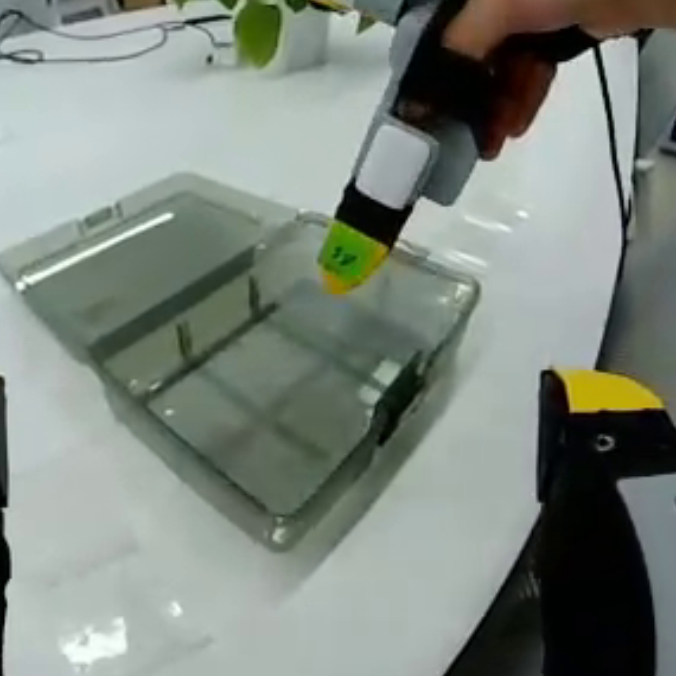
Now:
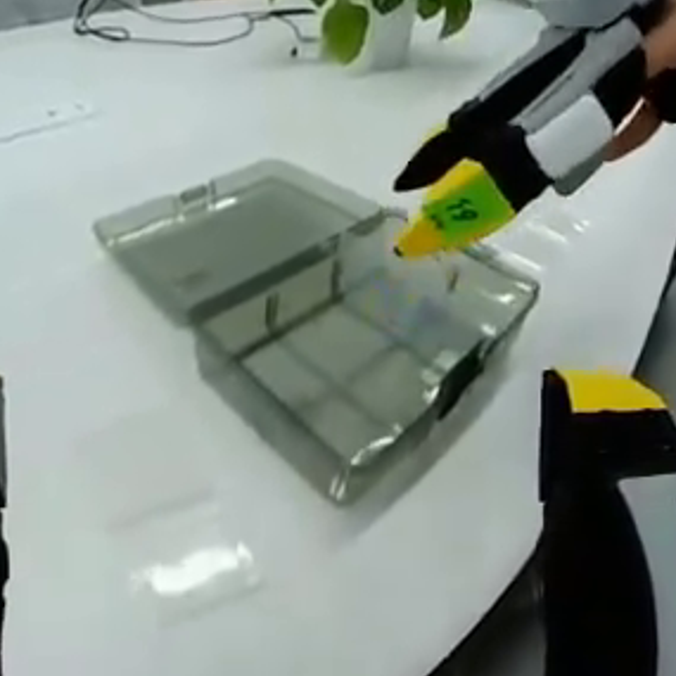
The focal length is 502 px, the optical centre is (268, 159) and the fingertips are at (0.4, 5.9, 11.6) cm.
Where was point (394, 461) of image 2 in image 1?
[337, 494]
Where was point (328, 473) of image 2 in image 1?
[257, 518]
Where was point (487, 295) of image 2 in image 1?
[424, 298]
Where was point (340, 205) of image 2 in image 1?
[254, 215]
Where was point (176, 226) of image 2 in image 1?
[84, 253]
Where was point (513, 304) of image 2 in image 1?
[454, 306]
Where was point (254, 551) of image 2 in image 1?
[189, 607]
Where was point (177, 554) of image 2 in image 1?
[107, 613]
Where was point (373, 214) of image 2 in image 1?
[289, 222]
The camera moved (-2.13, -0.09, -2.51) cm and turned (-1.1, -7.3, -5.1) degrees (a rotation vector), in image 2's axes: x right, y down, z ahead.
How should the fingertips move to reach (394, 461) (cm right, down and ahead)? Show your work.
Same point in image 1: (337, 494)
Lens distortion: too large to triangulate
Depth ≈ 20.2 cm
Right of the camera ≈ 6.0 cm
Down from the camera ≈ 14.4 cm
Offset = (right, down, depth) − fingertips = (6.0, 14.4, 20.2) − (0.4, 5.9, 11.6) = (5.6, 8.5, 8.6) cm
If I closed now, would that point be between the fingertips? no
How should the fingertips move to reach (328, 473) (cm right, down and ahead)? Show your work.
Same point in image 1: (257, 518)
Lens distortion: too large to triangulate
Depth ≈ 17.6 cm
Right of the camera ≈ 2.5 cm
Down from the camera ≈ 12.9 cm
Offset = (right, down, depth) − fingertips = (2.5, 12.9, 17.6) − (0.4, 5.9, 11.6) = (2.1, 7.0, 6.0) cm
If I closed now, would that point be between the fingertips? no
